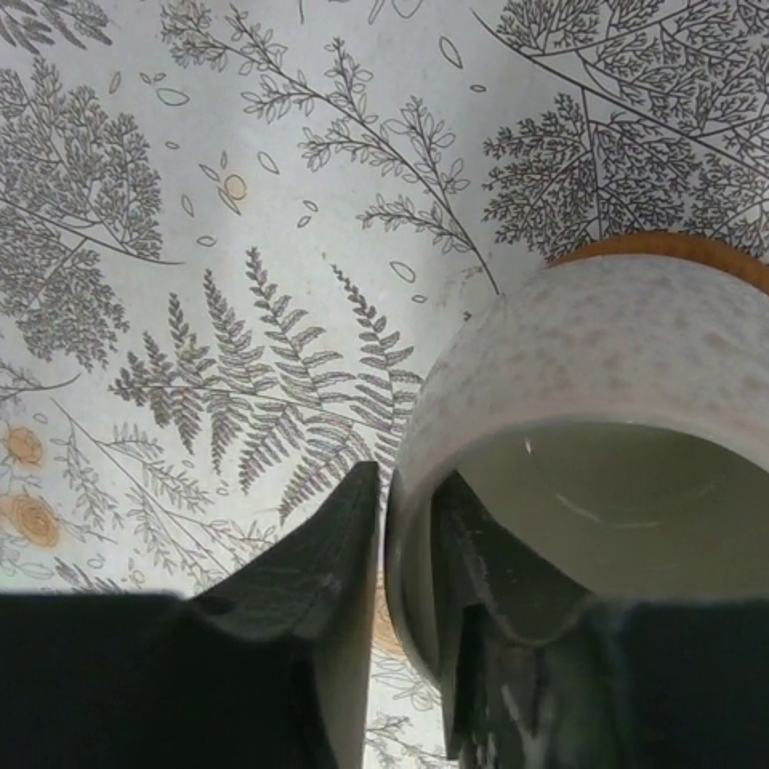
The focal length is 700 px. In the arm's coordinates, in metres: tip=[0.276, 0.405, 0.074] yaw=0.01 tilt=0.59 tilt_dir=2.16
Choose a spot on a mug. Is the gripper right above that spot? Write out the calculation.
Mug: at (652, 354)
Going straight down, the gripper lands at: (484, 374)
Error right in the picture ≈ 0.047 m
Error up in the picture ≈ 0.038 m
Picture right, in the arm's axes = (cos(yaw), sin(yaw)) = (cos(0.01), sin(0.01)) = (1.000, 0.010)
Picture up, in the arm's axes = (-sin(yaw), cos(yaw)) = (-0.010, 1.000)
Move = error right × picture right + error up × picture up = 0.047 × (1.000, 0.010) + 0.038 × (-0.010, 1.000) = (0.047, 0.038) m
Goal = tip + move = (0.276, 0.405) + (0.047, 0.038) = (0.323, 0.443) m
Distance to move = √(0.047² + 0.038²) = 0.060 m
Lined up (within 0.02 m)? 0.060 ≥ 0.02, so no
